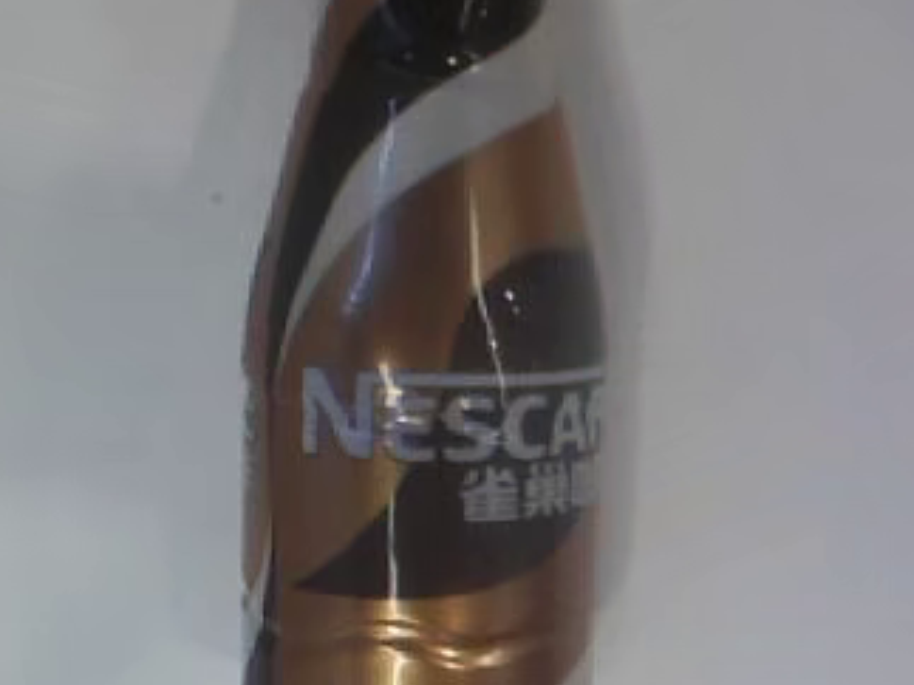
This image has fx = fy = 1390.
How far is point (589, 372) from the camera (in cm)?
20.8
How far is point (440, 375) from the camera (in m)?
0.194
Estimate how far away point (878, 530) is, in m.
0.253
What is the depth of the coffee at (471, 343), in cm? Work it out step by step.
Real size ≈ 5.4 cm
Edge pixels: (244, 343), (604, 343)
Size in pixels = 604 - 244 = 360 px
Depth = focal length · real size / size in pixels = 1390 · 5.4 / 360 = 20.9 cm
